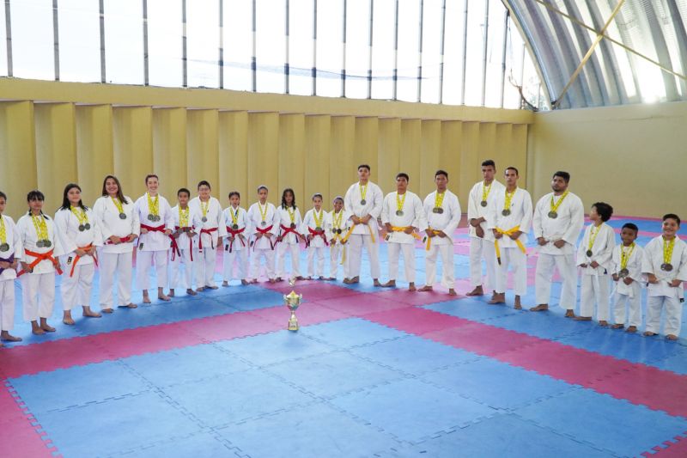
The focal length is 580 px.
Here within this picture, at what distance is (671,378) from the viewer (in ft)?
17.1

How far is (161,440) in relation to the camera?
3.96 meters

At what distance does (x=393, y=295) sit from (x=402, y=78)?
12509mm

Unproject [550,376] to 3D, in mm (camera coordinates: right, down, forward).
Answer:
(1862, 1326, 5234)

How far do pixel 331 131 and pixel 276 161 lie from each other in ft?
8.23

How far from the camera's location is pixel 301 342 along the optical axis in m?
6.20

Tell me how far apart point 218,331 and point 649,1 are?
701 inches

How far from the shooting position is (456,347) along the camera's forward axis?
19.9 feet

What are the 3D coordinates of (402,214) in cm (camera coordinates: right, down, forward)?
(91, -23, 904)

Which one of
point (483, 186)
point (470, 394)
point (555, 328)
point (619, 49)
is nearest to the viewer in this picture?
point (470, 394)

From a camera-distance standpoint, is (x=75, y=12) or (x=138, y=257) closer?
(x=138, y=257)

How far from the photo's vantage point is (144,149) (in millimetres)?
14656

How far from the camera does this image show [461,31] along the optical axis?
20797 mm

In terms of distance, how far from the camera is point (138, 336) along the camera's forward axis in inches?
252

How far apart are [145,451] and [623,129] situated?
20133 mm

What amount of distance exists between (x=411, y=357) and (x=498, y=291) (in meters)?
2.78

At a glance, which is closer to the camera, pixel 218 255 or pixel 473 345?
pixel 473 345

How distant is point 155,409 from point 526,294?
6.10m

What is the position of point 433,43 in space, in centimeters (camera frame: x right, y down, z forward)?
(310, -641, 2016)

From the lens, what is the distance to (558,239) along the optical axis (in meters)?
7.37

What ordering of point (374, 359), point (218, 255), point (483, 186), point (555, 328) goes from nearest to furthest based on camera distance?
point (374, 359) → point (555, 328) → point (483, 186) → point (218, 255)

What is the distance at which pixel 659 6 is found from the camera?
1780 centimetres

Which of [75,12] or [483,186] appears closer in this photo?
[483,186]
